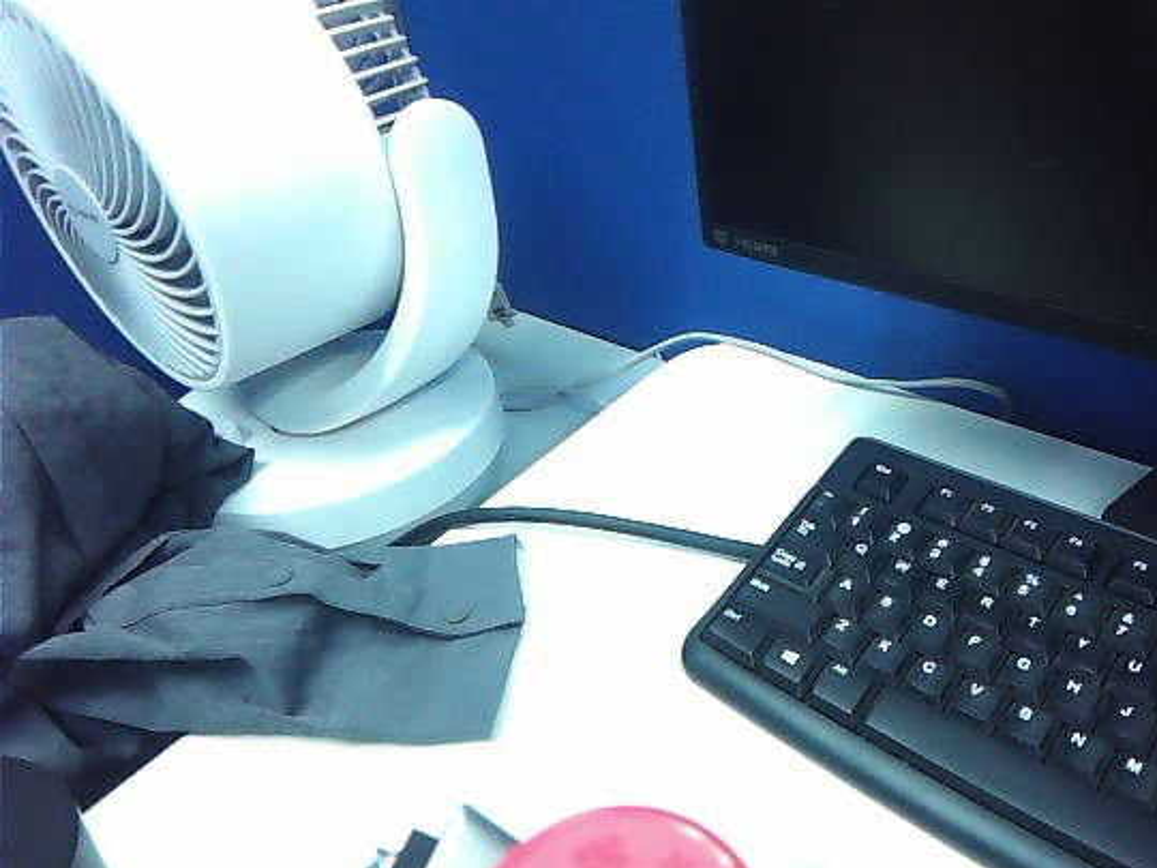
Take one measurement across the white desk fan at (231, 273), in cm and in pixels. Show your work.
Real span: about 21.9 cm
Endpoints: (76, 273), (493, 273)
Span in pixels = 493 - 76 = 417 px
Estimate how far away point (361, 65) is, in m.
0.459
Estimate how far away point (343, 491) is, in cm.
52.2
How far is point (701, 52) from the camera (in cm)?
36.3
